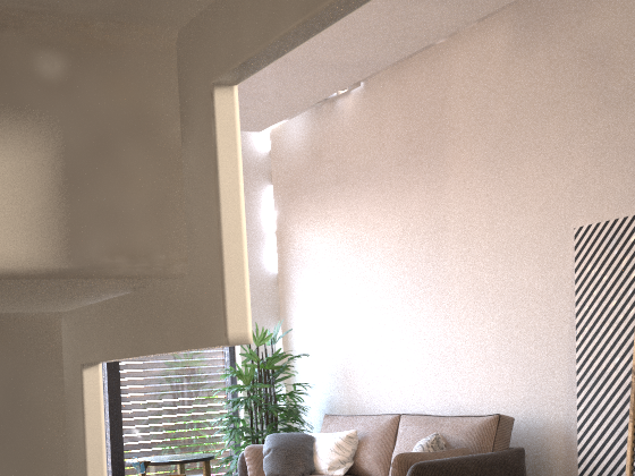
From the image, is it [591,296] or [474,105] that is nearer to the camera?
[591,296]

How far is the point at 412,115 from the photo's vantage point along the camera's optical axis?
7.60 meters

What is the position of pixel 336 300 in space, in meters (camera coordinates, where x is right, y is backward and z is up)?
(0.16, -8.46, -0.53)

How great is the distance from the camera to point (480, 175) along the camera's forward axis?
6922 millimetres

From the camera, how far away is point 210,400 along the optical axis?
8963 mm

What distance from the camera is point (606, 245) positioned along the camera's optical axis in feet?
19.4

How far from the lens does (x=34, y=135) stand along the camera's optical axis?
0.64m

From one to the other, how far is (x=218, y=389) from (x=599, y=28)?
470 cm

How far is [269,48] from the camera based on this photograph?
0.60m

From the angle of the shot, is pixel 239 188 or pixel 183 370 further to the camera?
pixel 183 370

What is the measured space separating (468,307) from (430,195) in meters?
0.91

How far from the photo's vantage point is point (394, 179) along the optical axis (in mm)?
7777

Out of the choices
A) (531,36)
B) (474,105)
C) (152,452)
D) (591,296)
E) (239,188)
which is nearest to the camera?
(239,188)

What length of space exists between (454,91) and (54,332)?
6.47m

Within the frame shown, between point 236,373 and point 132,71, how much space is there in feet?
25.4

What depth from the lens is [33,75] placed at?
645 mm

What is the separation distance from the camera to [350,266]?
8273 mm

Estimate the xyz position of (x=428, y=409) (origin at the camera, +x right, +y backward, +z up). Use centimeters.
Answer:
(81, -736, -126)

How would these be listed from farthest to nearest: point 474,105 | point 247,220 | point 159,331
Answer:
point 247,220, point 474,105, point 159,331

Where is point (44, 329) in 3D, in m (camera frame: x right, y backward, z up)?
(-0.25, -0.92, -0.08)

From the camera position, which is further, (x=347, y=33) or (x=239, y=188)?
(x=347, y=33)

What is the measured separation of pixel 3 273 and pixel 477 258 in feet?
21.1

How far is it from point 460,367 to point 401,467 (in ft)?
4.45
